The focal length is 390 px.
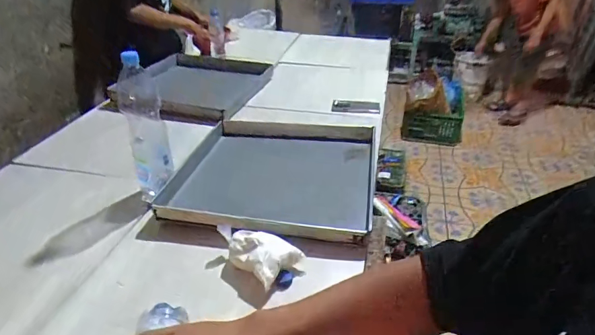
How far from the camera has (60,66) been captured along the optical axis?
156.7 centimetres

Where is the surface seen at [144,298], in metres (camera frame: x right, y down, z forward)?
(-0.263, 0.225, 0.670)

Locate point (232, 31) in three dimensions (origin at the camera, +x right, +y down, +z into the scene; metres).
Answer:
(-0.332, -0.697, 1.993)

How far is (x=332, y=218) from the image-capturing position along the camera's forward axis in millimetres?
1605

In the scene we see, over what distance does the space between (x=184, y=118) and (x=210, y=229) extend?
55.2cm

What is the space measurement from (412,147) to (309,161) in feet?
5.75

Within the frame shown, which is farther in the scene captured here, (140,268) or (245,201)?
(245,201)

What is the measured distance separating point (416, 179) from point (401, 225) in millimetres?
1609

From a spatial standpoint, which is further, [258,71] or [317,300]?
[258,71]

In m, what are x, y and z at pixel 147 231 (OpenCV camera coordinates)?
(-0.311, 0.132, 0.809)

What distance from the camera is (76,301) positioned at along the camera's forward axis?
0.68 metres

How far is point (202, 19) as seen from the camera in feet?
6.45

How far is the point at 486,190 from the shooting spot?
246.1cm

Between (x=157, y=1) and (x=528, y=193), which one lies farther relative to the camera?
(x=528, y=193)

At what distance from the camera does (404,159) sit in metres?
2.58

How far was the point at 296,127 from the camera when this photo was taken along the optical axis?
1125 millimetres

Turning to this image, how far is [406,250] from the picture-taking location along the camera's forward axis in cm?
99.8

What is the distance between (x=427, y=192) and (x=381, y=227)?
163.3 cm

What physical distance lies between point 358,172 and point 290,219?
15.66 inches

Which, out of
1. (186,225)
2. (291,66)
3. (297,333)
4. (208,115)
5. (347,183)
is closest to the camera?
(297,333)

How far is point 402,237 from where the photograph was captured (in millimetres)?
1007

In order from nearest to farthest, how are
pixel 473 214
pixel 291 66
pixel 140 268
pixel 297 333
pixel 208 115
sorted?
1. pixel 297 333
2. pixel 140 268
3. pixel 208 115
4. pixel 291 66
5. pixel 473 214

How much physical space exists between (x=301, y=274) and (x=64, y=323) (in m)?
0.40
